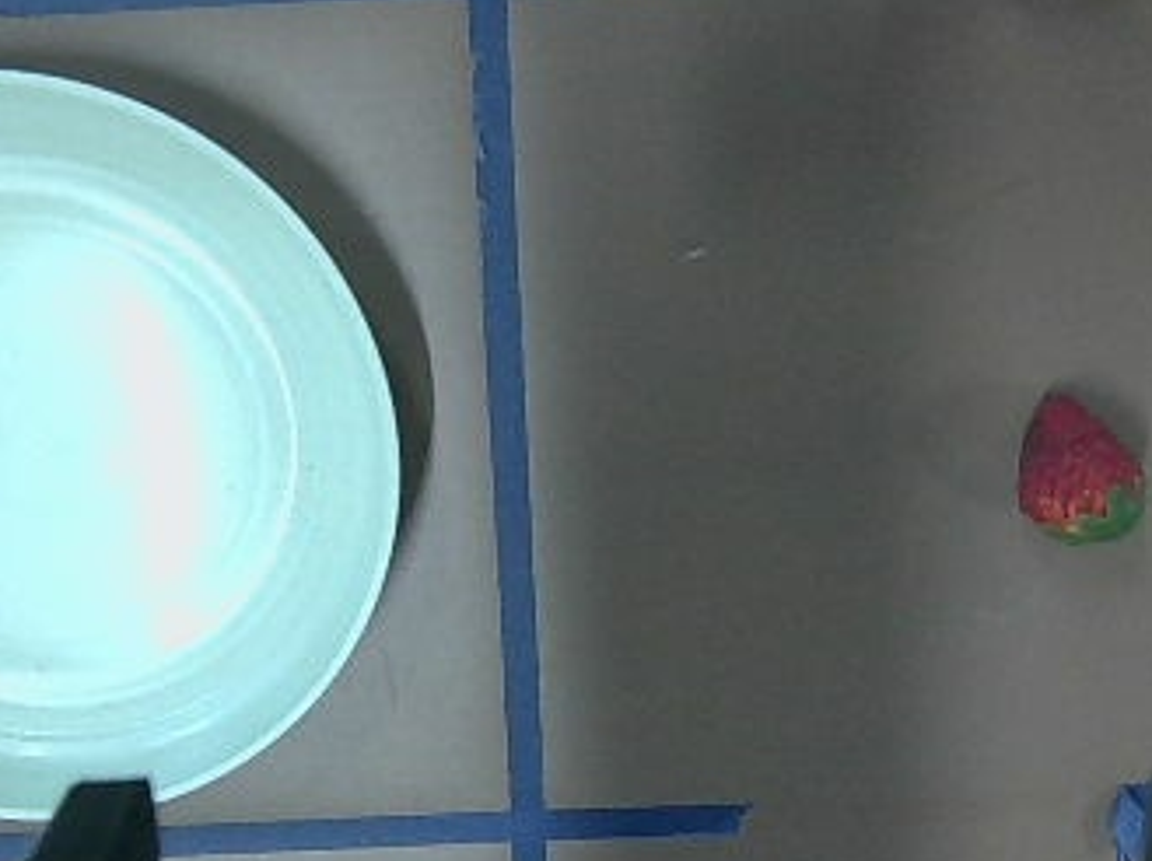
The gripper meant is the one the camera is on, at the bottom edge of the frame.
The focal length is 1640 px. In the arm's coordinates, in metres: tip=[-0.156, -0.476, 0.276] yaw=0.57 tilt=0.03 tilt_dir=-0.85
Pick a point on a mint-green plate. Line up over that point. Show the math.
Mint-green plate: at (15, 435)
Going straight down, the gripper lands at: (591, 325)
Offset right in the image ~ -0.153 m
Offset up in the image ~ -0.026 m
Image right, in the arm's axes = (cos(yaw), sin(yaw)) = (cos(0.57), sin(0.57)) = (0.842, 0.540)
Image up, in the arm's axes = (-sin(yaw), cos(yaw)) = (-0.540, 0.842)
Move = offset right * image right + offset up * image up = -0.153 * (0.842, 0.540) + (-0.026) * (-0.540, 0.842) = (-0.115, -0.105) m
Goal = tip + move = (-0.156, -0.476) + (-0.115, -0.105) = (-0.271, -0.581) m
Length of the move = sqrt((-0.115)**2 + (-0.105)**2) = 0.156 m
Lined up already (within 0.02 m)? 0.156 >= 0.02, so no
